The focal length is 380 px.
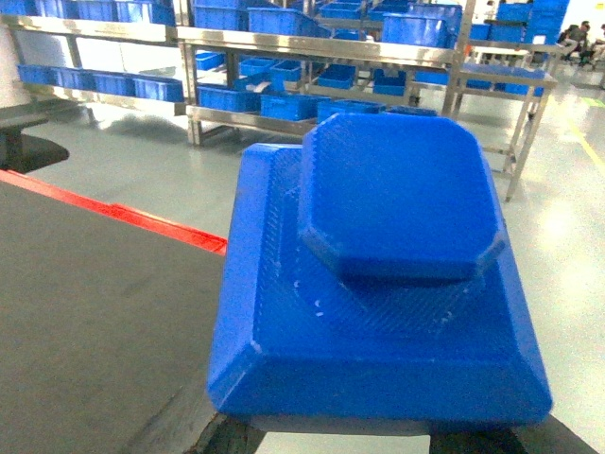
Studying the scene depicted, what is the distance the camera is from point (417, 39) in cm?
225.3

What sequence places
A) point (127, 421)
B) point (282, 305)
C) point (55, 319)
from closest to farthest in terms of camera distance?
point (282, 305) < point (127, 421) < point (55, 319)

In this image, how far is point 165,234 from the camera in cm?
54.4

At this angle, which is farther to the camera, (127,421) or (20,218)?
(20,218)

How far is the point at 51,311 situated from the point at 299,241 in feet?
1.415

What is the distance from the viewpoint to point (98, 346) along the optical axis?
0.359m

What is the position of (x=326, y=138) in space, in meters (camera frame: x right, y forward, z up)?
(0.003, 0.063, 0.016)

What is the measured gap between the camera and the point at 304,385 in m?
0.060

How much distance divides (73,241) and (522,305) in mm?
570

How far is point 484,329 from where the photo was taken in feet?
0.200

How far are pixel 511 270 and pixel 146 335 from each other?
1.227 feet

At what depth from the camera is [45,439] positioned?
28.1 cm

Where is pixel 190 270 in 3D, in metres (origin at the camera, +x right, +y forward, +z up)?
(-0.148, 0.471, -0.041)

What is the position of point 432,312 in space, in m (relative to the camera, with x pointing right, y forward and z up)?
(0.019, 0.061, -0.012)

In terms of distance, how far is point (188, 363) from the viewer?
35.0 cm

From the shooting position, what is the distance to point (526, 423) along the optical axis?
62 millimetres

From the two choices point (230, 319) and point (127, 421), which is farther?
point (127, 421)

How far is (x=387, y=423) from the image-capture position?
0.064 meters

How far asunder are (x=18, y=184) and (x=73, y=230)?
0.731 ft

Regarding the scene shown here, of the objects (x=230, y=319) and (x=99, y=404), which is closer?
(x=230, y=319)

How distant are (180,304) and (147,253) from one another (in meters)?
0.115

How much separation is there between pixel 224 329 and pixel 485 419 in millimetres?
46

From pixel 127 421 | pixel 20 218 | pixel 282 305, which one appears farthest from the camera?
pixel 20 218
